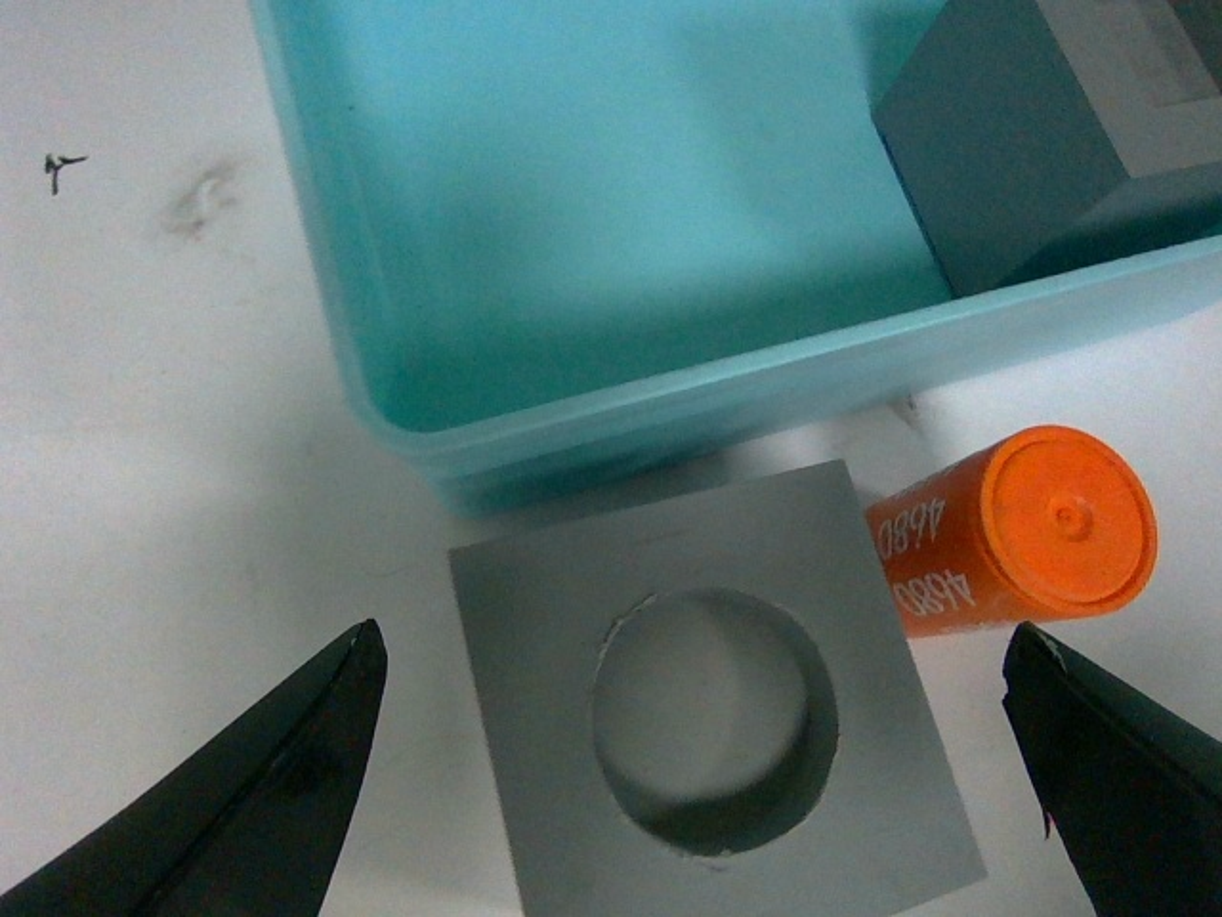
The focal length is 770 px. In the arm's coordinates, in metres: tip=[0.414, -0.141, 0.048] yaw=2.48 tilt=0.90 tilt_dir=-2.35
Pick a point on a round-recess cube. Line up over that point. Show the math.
Round-recess cube: pixel (709, 717)
Spot straight below the gripper: (614, 670)
Gap right in the picture ≈ 0.020 m
Gap up in the picture ≈ -0.007 m
Picture right, in the arm's axes = (cos(yaw), sin(yaw)) = (cos(2.48), sin(2.48)) = (-0.789, 0.614)
Picture up, in the arm's axes = (-sin(yaw), cos(yaw)) = (-0.614, -0.789)
Move = gap right × picture right + gap up × picture up = 0.020 × (-0.789, 0.614) + (-0.007) × (-0.614, -0.789) = (-0.011, 0.018) m
Target = tip + move = (0.414, -0.141) + (-0.011, 0.018) = (0.403, -0.123) m
Length of the move = √((-0.011)² + 0.018²) = 0.021 m
Lined up before the move (within 0.02 m)? 0.021 ≥ 0.02, so no
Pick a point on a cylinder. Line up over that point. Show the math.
Cylinder: pixel (1022, 533)
Spot straight below the gripper: (614, 670)
Gap right in the picture ≈ 0.092 m
Gap up in the picture ≈ 0.032 m
Picture right, in the arm's axes = (cos(yaw), sin(yaw)) = (cos(2.48), sin(2.48)) = (-0.789, 0.614)
Picture up, in the arm's axes = (-sin(yaw), cos(yaw)) = (-0.614, -0.789)
Move = gap right × picture right + gap up × picture up = 0.092 × (-0.789, 0.614) + 0.032 × (-0.614, -0.789) = (-0.092, 0.031) m
Target = tip + move = (0.414, -0.141) + (-0.092, 0.031) = (0.322, -0.110) m
Length of the move = √((-0.092)² + 0.031²) = 0.097 m
Lined up before the move (within 0.02 m)? 0.097 ≥ 0.02, so no
